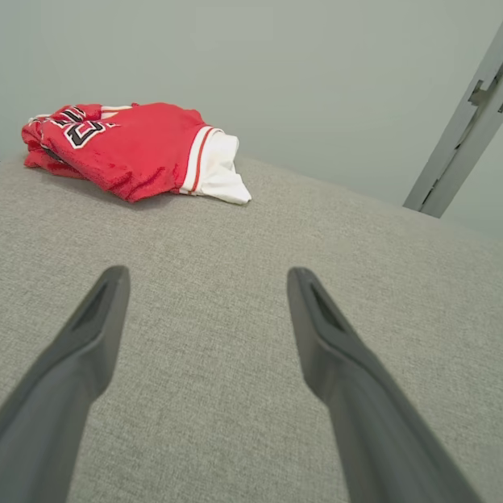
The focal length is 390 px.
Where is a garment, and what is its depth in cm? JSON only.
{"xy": [143, 149], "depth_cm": 34.7}
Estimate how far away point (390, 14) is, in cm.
60.9
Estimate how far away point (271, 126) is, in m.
0.748
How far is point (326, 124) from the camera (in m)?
0.719
